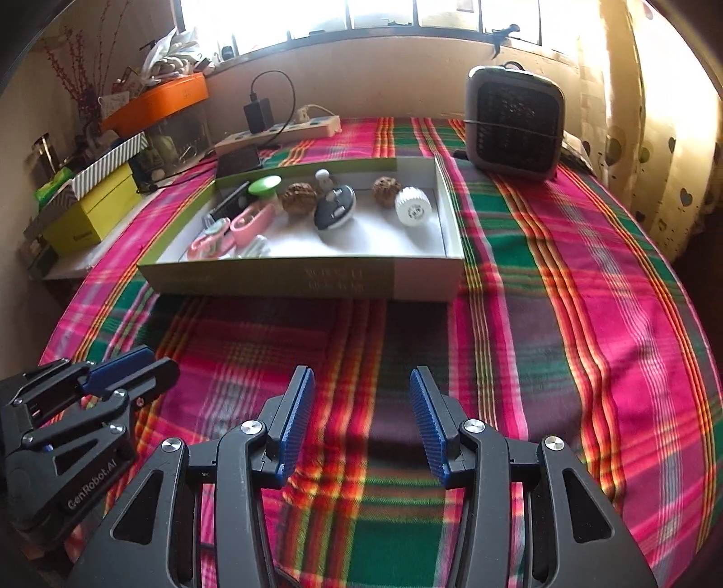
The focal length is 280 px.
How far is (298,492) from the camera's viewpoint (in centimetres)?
10.3

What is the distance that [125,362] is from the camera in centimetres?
12.4

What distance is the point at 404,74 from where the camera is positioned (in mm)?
435

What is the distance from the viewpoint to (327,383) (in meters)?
0.14

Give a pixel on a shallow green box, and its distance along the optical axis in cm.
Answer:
[294, 281], 16.4 cm

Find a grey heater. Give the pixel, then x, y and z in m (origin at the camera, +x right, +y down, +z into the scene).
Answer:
(515, 122), at (0.168, -0.195, 0.217)

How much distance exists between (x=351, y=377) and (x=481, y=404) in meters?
0.07

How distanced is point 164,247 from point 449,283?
0.24m

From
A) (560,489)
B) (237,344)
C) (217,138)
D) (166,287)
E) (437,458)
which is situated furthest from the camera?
(217,138)

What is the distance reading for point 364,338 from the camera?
15.5 cm

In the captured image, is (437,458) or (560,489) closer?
(560,489)

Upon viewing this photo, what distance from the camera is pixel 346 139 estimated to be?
401 millimetres

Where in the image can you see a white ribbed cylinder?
(412,206)

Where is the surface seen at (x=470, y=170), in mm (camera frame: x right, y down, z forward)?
(132, -158, 284)

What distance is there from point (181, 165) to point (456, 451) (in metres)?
0.70

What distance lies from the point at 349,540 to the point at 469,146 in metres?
0.36

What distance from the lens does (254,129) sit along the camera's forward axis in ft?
1.43

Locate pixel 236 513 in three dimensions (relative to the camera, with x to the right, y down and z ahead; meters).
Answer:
(-0.027, 0.046, 0.044)

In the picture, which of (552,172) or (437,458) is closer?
(437,458)

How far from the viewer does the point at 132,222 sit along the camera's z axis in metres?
0.33
